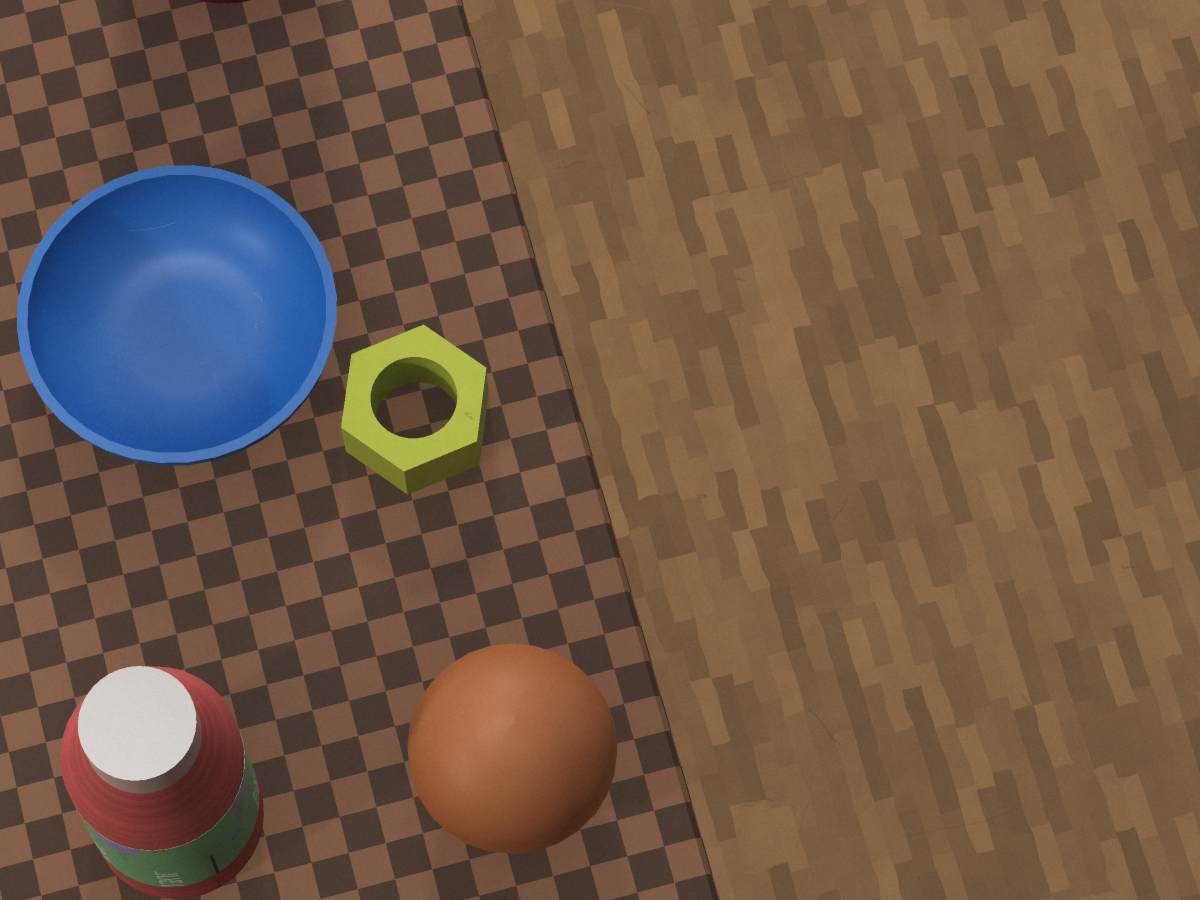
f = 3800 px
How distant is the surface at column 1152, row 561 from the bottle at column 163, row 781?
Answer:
35.1 inches
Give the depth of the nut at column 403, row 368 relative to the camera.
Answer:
42.6 inches
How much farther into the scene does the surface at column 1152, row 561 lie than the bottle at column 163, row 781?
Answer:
31.9 inches
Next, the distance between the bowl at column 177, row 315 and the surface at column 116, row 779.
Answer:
7.3 inches
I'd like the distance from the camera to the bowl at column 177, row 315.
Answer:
43.2 inches
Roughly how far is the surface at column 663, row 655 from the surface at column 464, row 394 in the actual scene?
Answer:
27.6 inches
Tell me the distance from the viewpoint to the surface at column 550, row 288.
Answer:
71.7 inches
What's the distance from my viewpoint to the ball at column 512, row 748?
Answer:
39.4 inches
